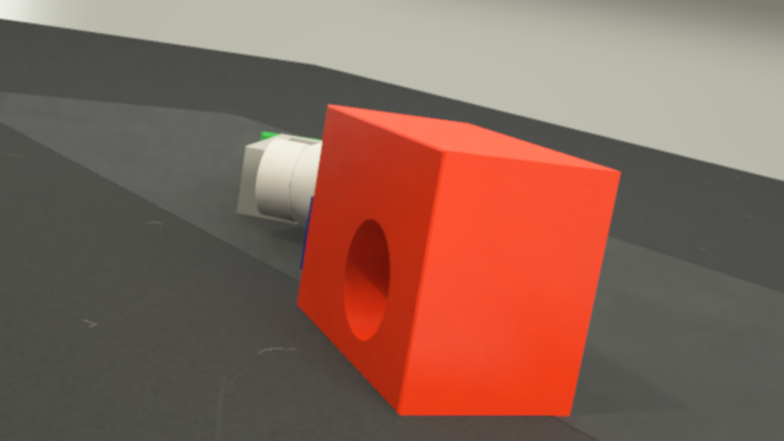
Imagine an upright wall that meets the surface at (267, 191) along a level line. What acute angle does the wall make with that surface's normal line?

77 degrees

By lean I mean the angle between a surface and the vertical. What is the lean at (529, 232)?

0 degrees

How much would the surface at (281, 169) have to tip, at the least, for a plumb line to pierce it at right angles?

67 degrees

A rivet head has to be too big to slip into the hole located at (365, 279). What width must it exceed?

3.0 centimetres

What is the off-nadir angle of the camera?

80 degrees

